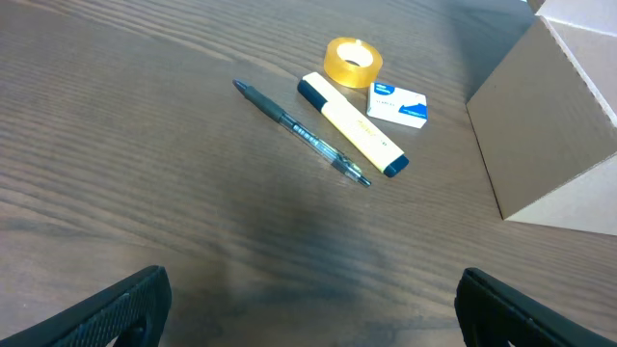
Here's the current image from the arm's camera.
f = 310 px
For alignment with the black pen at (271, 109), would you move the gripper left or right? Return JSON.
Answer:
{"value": "left"}
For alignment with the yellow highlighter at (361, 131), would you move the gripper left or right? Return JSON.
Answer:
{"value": "right"}
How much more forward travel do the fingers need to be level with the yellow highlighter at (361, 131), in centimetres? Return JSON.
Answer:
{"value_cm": 17.4}
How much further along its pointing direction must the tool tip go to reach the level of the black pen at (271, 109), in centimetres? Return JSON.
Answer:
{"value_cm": 18.1}
